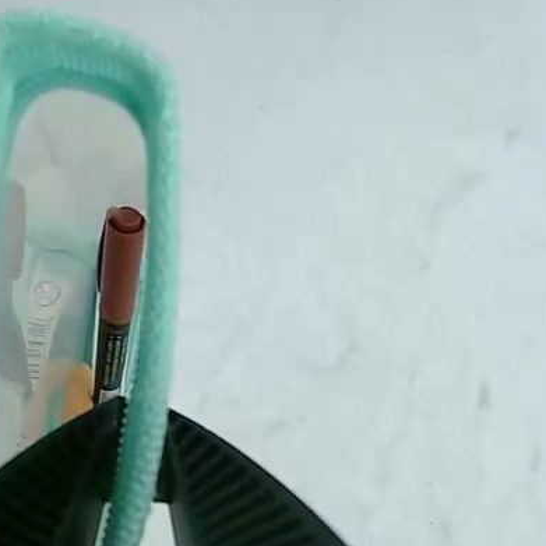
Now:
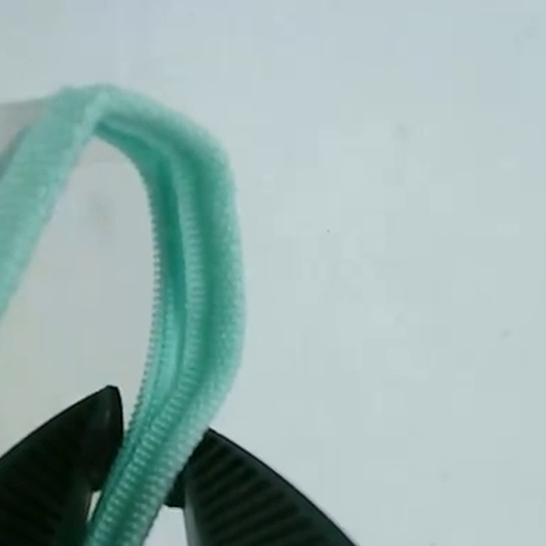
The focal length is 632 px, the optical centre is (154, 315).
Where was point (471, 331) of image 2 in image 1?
out of view
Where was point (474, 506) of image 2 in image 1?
out of view
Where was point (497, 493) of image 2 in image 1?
out of view
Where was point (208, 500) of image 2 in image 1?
on the gripper
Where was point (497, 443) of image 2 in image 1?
out of view
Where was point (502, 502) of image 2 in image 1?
out of view
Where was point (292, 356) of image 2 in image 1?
out of view
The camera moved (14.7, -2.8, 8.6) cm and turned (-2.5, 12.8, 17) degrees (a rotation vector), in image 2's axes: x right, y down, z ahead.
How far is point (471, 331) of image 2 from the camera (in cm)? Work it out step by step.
Match in image 1: out of view, so can't triangulate
Estimated depth ≈ 30.0 cm
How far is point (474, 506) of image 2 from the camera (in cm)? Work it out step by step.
Match in image 1: out of view, so can't triangulate
Estimated depth ≈ 29.7 cm
